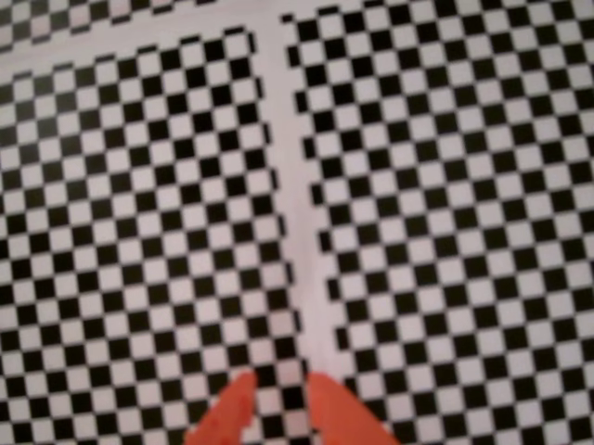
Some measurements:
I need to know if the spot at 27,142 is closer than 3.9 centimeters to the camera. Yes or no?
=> No
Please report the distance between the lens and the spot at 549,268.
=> 9.0 centimeters
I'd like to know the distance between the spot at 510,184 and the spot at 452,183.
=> 1.6 centimeters
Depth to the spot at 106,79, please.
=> 9.4 centimeters
